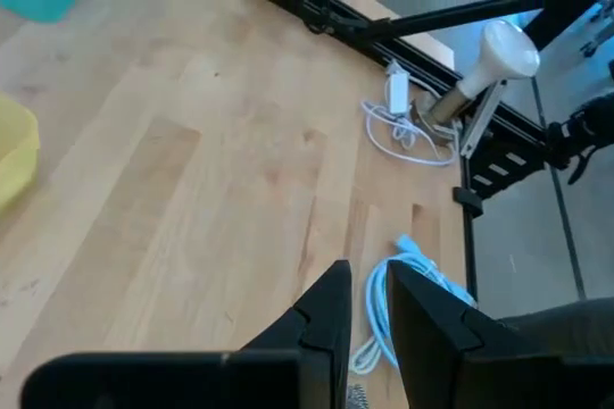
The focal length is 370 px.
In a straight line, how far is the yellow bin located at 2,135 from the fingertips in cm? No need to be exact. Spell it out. thirty-two centimetres
